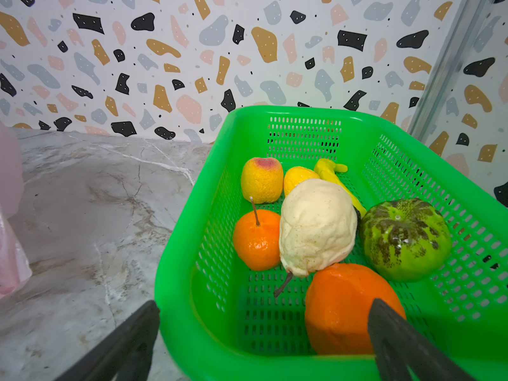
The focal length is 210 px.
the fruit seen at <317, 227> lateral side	Right.
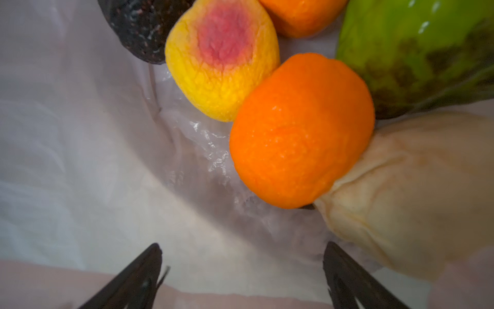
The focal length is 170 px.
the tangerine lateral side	Right.
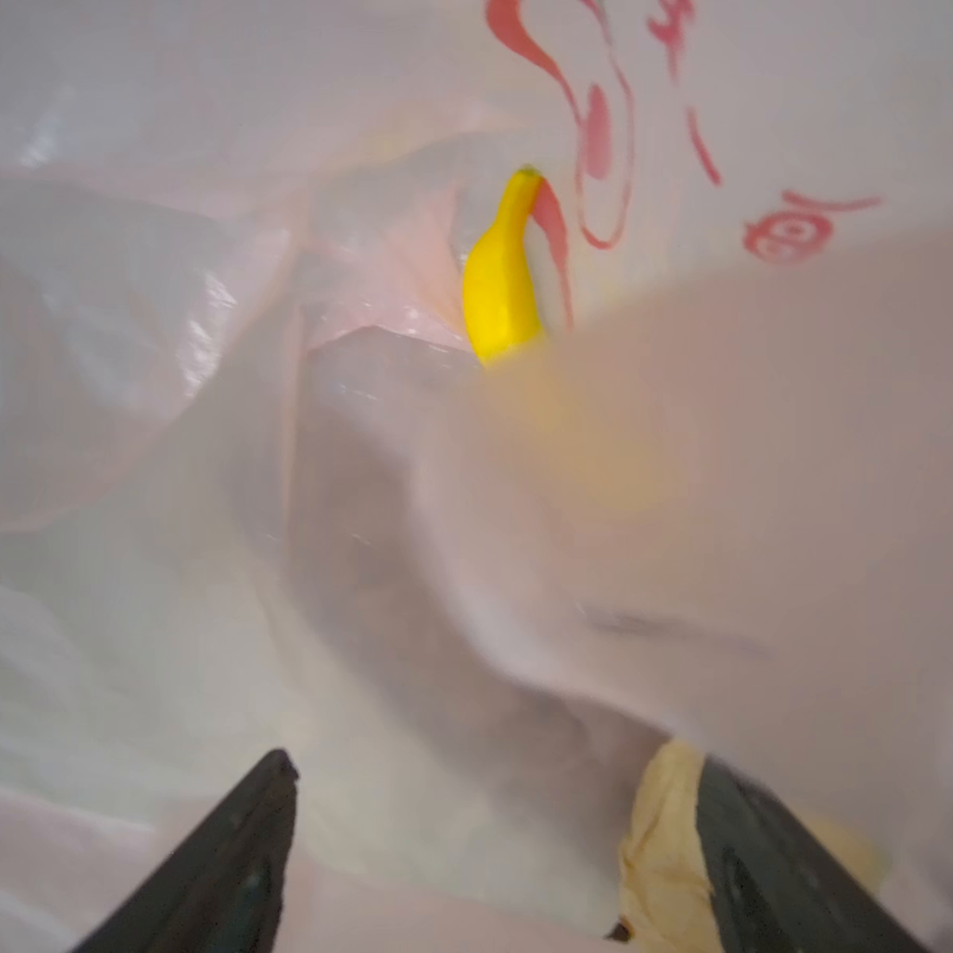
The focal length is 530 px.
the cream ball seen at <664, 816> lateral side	Right.
